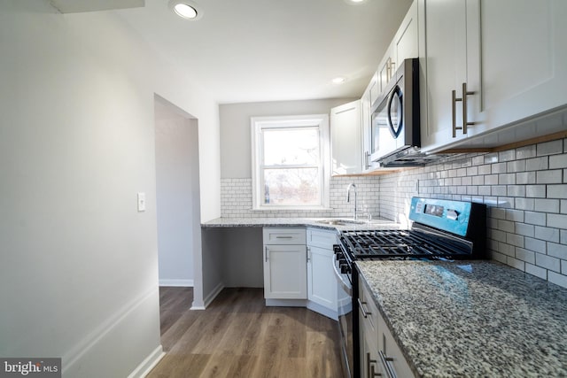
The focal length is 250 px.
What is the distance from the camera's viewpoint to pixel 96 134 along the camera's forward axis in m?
1.35

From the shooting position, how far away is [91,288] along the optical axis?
1.31 metres

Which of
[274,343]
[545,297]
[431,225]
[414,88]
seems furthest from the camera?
[274,343]

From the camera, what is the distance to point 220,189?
3.24 m

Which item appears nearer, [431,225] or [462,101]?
[462,101]

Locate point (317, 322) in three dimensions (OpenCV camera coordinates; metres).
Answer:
(0.32, 1.27, 2.36)

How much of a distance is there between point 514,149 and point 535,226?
322mm

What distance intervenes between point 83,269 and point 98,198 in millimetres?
369

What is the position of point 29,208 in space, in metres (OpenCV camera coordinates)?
(-1.03, 0.08, 1.01)

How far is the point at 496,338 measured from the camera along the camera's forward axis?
0.59 metres

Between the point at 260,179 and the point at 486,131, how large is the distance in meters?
2.66

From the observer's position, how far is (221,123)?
324cm

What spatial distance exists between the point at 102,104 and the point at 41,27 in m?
0.39

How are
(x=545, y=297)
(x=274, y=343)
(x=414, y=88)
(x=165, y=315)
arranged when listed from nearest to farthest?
(x=545, y=297) < (x=414, y=88) < (x=274, y=343) < (x=165, y=315)

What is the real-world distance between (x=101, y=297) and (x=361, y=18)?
229 cm

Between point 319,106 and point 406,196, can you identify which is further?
point 319,106

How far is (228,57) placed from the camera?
2.09 metres

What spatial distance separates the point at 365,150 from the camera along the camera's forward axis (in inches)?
92.1

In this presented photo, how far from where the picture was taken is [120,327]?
150cm

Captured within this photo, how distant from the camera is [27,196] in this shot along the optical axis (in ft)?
3.29

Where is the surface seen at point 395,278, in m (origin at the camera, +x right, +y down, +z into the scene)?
(0.44, 0.35, 0.99)

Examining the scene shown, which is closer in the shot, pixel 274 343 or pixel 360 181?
pixel 274 343

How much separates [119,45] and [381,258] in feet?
6.42
